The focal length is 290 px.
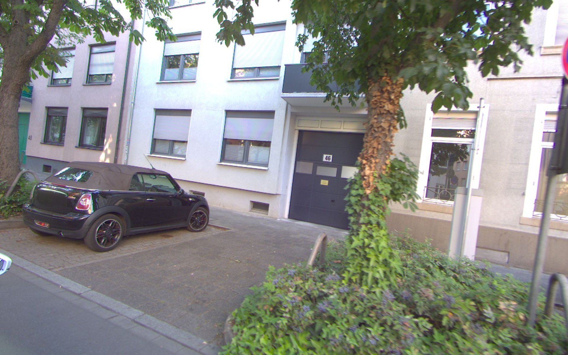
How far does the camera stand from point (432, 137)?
318 inches

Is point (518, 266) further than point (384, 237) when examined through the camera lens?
Yes

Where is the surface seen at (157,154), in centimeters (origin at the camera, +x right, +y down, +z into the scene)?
(-539, -125, 1233)

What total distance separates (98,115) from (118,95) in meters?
1.69

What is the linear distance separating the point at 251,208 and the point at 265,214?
0.63 meters

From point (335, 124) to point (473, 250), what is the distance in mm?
5633

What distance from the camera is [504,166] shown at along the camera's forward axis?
7227 mm

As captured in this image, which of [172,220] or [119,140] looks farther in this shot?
[119,140]

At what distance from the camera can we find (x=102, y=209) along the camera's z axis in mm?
4747

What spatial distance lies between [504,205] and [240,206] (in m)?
7.73

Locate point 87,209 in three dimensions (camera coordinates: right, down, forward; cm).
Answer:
(-309, 36, 456)

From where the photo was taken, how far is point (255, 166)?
10261mm

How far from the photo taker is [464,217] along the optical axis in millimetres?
5226

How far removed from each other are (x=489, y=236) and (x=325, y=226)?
4.48 meters

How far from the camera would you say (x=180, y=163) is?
11.6 m

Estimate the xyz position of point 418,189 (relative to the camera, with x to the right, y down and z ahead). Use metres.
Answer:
(1.42, 0.04, 3.11)

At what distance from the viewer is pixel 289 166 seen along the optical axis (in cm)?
1010

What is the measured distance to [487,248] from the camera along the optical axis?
7.23m

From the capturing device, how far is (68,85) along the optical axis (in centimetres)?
1516

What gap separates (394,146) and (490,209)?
6.04 meters

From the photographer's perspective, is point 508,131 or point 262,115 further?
point 262,115

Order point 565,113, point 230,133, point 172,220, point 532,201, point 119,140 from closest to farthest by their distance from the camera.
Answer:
point 565,113, point 172,220, point 532,201, point 230,133, point 119,140

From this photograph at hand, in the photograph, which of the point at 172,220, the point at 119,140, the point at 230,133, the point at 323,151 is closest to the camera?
the point at 172,220
